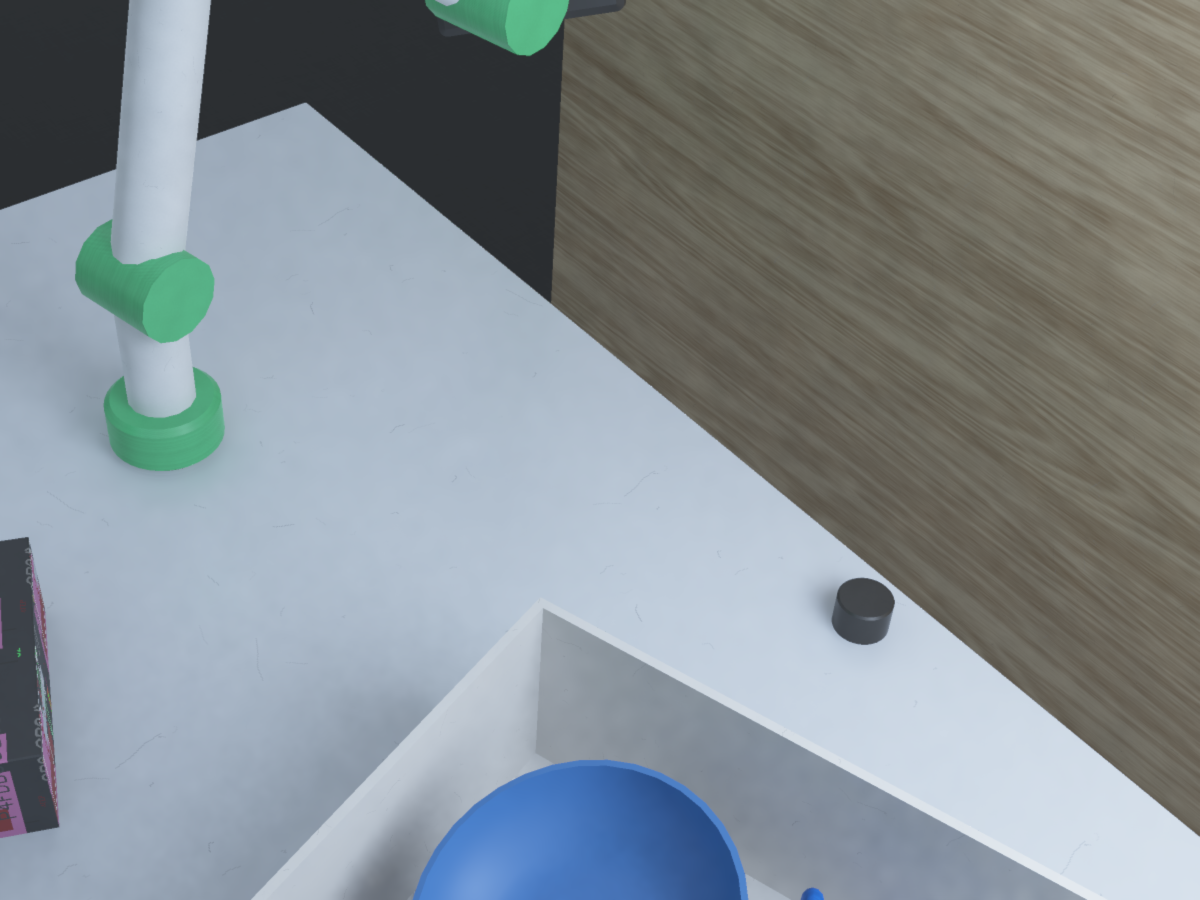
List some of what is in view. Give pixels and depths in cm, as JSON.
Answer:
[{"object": "cylinder", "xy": [863, 611], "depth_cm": 103.0}]

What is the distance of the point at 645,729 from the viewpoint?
897 millimetres

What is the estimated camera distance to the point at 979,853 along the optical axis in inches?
31.68

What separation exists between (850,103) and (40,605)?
2.305 feet

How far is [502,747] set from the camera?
92.2cm

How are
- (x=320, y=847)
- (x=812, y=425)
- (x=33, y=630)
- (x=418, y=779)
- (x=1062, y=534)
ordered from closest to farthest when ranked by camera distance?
(x=320, y=847) < (x=418, y=779) < (x=33, y=630) < (x=1062, y=534) < (x=812, y=425)

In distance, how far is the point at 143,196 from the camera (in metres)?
1.004

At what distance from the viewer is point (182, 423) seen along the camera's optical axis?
43.23 inches

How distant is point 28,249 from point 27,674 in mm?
458

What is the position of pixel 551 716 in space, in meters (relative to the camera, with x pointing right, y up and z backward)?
(-0.026, -0.140, -0.939)

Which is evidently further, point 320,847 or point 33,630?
point 33,630

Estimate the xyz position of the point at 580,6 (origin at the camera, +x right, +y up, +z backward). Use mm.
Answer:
(-12, 278, -1117)

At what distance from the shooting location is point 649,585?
1.068m

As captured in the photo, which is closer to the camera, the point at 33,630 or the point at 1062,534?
the point at 33,630

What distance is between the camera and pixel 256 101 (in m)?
2.727

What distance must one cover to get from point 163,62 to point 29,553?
0.910ft

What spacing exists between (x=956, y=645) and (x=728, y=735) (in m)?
0.238

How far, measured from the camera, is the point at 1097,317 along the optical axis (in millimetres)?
1237
